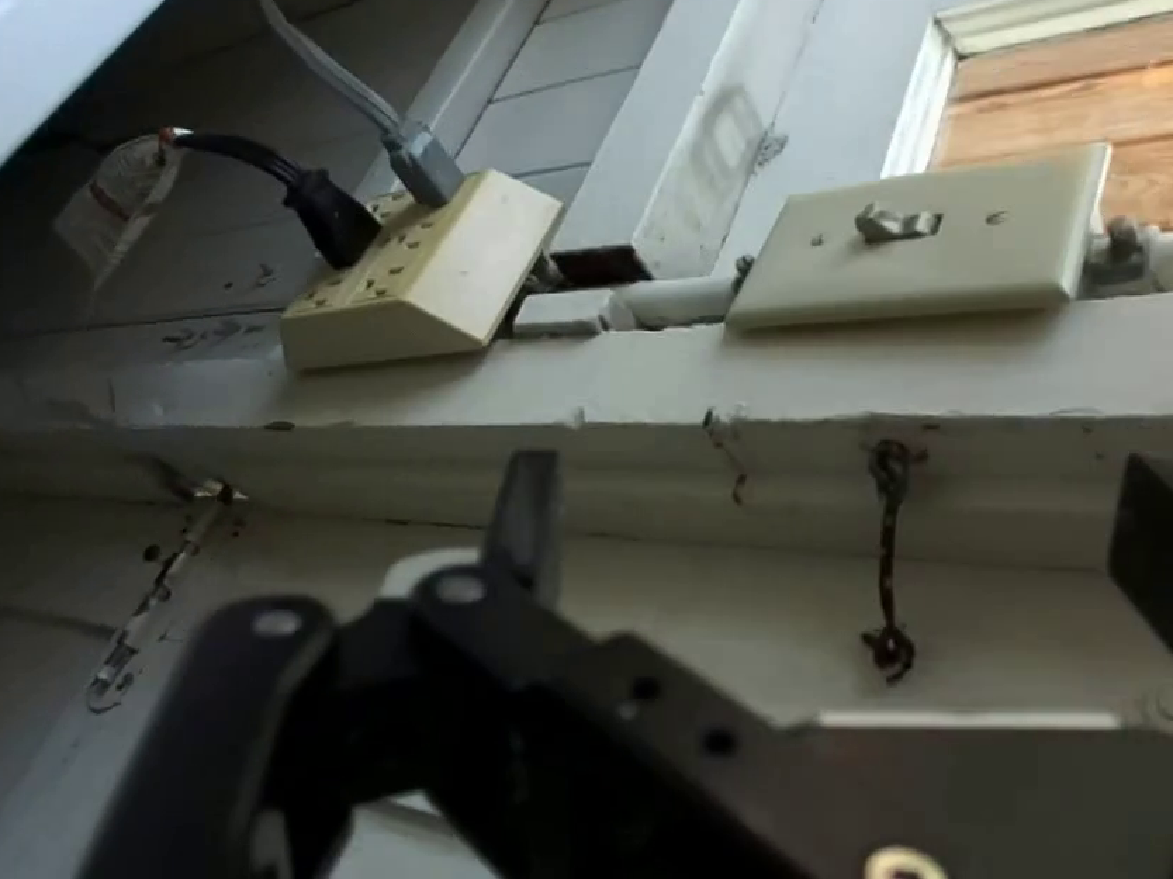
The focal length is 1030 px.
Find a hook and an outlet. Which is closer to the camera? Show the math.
Hook: at (888, 557), depth ≈ 30.4 cm
Outlet: at (422, 274), depth ≈ 40.4 cm
Comparison: 30.4 < 40.4
Closer: hook
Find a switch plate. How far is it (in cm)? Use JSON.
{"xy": [920, 239], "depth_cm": 31.9}
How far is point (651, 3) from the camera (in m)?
0.635
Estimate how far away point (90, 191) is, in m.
0.502
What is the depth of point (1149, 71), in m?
0.425
